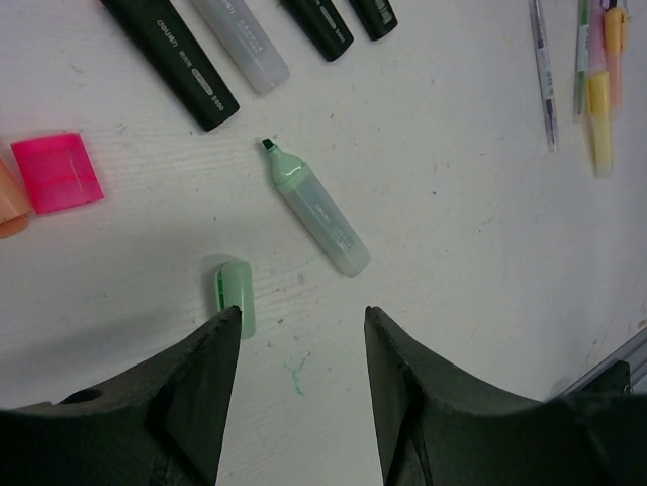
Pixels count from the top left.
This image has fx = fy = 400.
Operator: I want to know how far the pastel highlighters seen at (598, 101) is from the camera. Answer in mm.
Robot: 420 mm.
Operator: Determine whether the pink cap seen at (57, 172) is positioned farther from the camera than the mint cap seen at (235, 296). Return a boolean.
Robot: False
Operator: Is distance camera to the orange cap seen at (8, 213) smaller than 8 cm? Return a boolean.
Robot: False
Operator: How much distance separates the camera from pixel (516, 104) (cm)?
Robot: 36.5 cm.
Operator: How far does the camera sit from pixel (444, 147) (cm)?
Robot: 31.4 cm.
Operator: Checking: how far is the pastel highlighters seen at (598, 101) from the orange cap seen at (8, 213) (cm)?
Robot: 51.5 cm.
